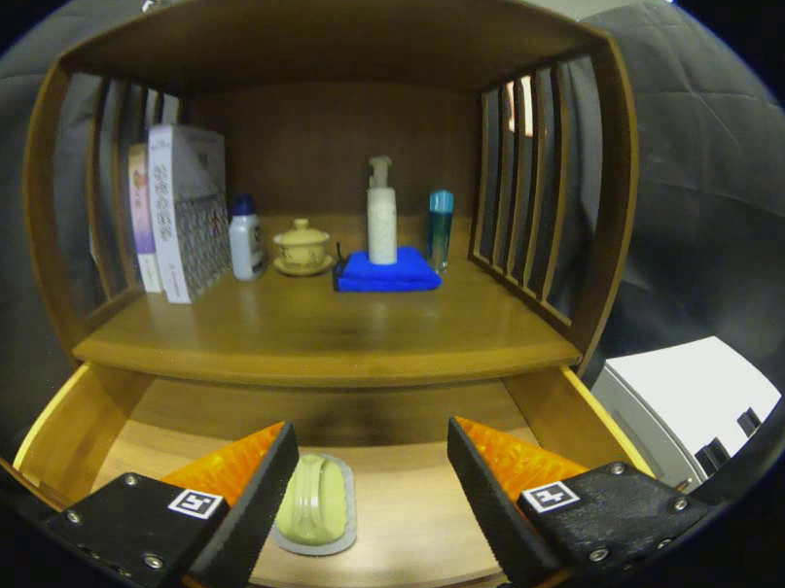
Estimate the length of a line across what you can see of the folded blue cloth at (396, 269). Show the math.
True span ≈ 11.8 cm
Edge pixels: (342, 271), (431, 268)
Span in the image = √((431 − 342)² + (271 − 268)²) = 89 px
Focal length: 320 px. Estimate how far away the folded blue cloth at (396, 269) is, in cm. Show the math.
Depth = focal length × true span ÷ span in the image = 320 × 11.8 ÷ 89 = 42.4 cm
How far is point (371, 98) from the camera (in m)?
0.435
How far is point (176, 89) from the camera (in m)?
0.344
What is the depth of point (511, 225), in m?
0.392
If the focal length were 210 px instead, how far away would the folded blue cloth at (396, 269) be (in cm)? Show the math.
Depth = focal length × true span ÷ span in the image = 210 × 11.8 ÷ 89 = 27.8 cm
